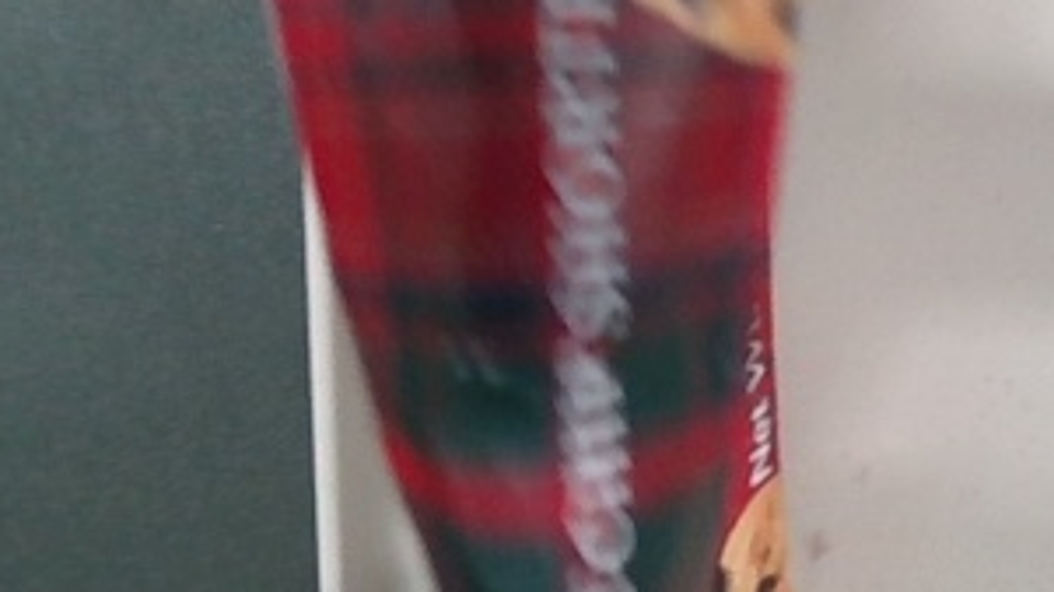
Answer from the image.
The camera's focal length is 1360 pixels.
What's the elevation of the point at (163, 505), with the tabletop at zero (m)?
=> 0.000m
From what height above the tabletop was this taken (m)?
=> 0.187m
